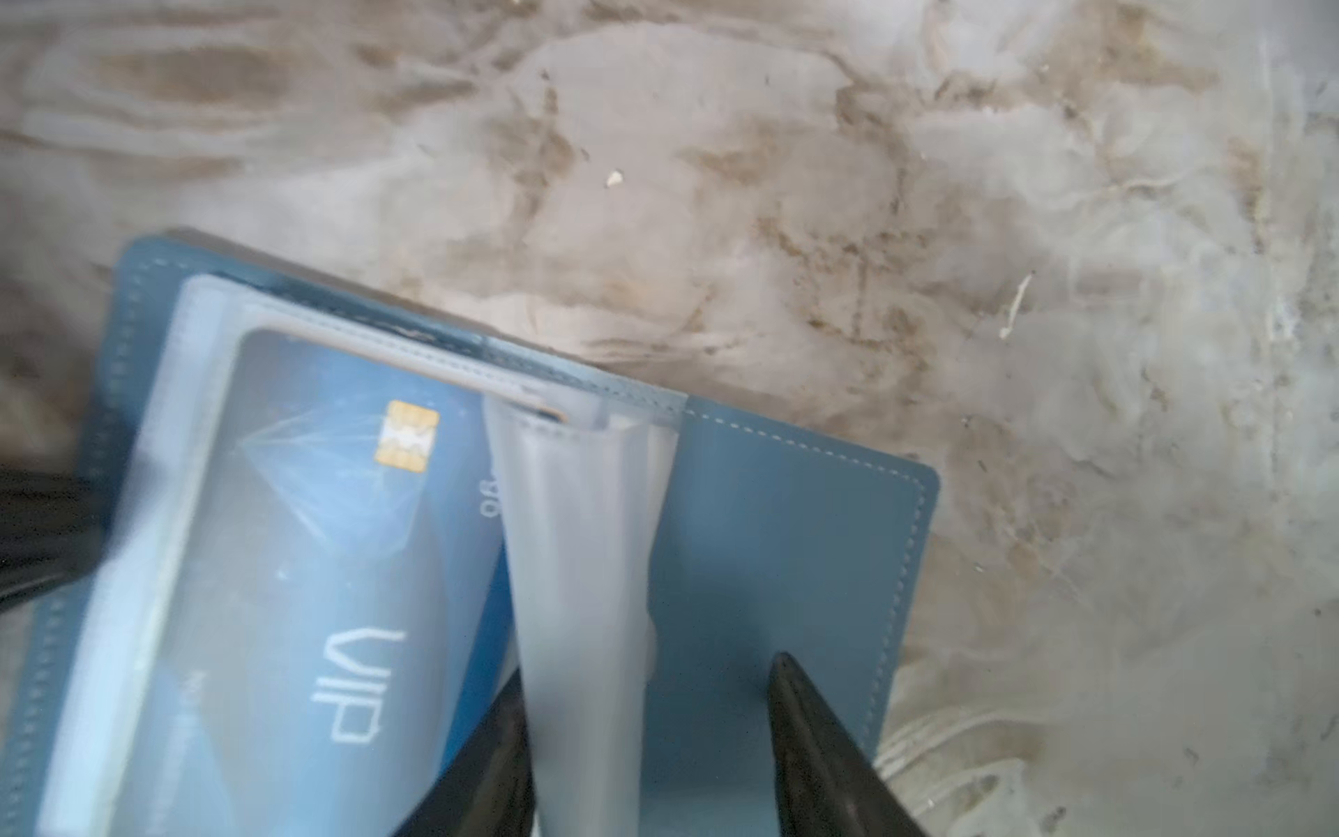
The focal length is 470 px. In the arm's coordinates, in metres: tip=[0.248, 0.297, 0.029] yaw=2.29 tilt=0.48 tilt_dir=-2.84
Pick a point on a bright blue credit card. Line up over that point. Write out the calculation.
Bright blue credit card: pixel (337, 629)
Spot straight below the gripper: (658, 671)
Offset right in the picture ≈ -0.059 m
Offset up in the picture ≈ 0.015 m
Picture right, in the arm's axes = (cos(yaw), sin(yaw)) = (cos(2.29), sin(2.29)) = (-0.659, 0.752)
Picture up, in the arm's axes = (-sin(yaw), cos(yaw)) = (-0.752, -0.659)
Move = offset right × picture right + offset up × picture up = -0.059 × (-0.659, 0.752) + 0.015 × (-0.752, -0.659) = (0.028, -0.054) m
New position = tip + move = (0.248, 0.297) + (0.028, -0.054) = (0.276, 0.243) m
Length of the move = √(0.028² + (-0.054)²) = 0.061 m
Already lined up (within 0.02 m)? 0.061 ≥ 0.02, so no
